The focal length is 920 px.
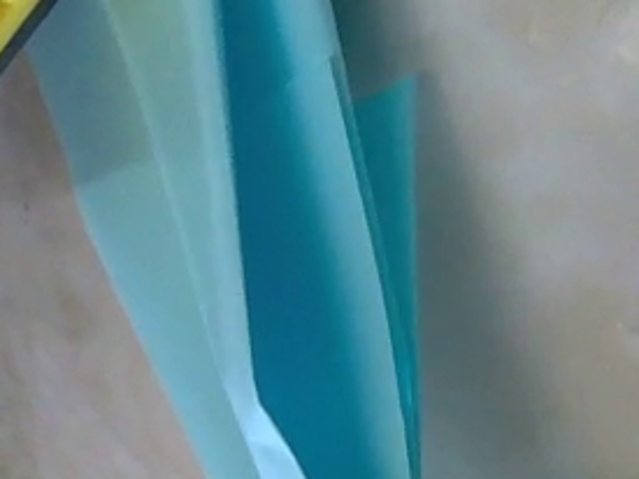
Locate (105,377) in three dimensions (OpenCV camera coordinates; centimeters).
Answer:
(-4.4, 2.9, 19.1)

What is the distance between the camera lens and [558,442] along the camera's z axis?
0.089 meters

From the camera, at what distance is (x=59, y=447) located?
0.234 metres

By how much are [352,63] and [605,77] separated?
0.107 ft

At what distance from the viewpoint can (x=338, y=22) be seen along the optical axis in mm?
100

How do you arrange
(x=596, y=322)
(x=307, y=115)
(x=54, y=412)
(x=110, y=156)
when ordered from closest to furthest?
(x=596, y=322) < (x=307, y=115) < (x=110, y=156) < (x=54, y=412)

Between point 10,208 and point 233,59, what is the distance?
11.5cm

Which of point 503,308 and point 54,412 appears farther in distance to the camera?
point 54,412

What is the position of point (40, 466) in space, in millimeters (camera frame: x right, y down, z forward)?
(-77, 63, 254)

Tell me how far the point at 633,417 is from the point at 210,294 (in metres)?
0.071

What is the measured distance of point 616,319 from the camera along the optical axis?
79 millimetres

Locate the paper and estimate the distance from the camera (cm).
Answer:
(312, 261), 10.7 cm

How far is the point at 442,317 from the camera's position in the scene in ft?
0.323

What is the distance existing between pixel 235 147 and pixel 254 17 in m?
0.016

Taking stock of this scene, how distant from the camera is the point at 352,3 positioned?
98mm

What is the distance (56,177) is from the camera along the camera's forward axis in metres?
0.179

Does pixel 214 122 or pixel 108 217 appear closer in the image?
pixel 214 122

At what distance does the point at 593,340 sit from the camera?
0.082 metres
